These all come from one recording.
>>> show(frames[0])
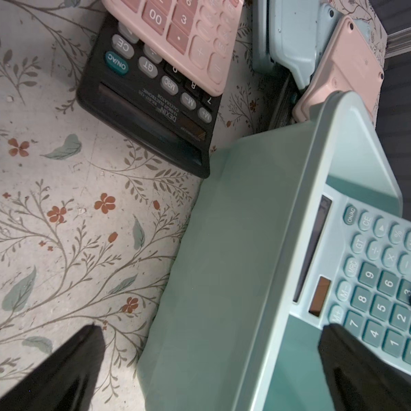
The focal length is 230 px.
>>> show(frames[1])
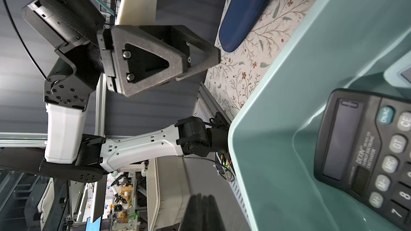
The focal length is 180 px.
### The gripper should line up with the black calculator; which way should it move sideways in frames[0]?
left

